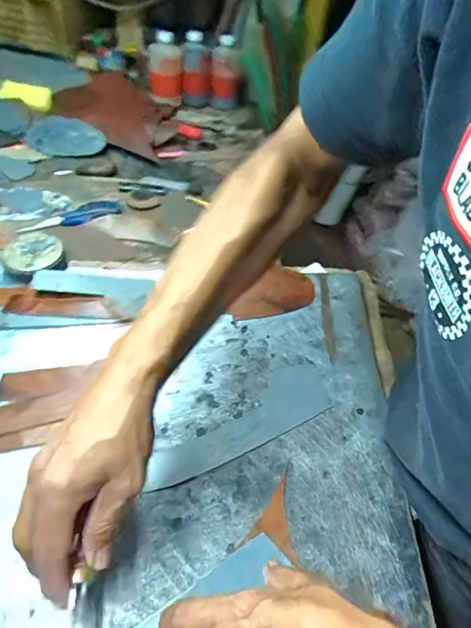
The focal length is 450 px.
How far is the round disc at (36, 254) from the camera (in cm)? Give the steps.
Endpoints: (0, 261), (62, 245)
Physical span ≈ 8.3 cm
Span in pixels = √((62 − 0)² + (261 − 245)²) = 64 px
Depth = focal length × physical span ÷ span in pixels = 450 × 8.3 ÷ 64 = 58.4 cm
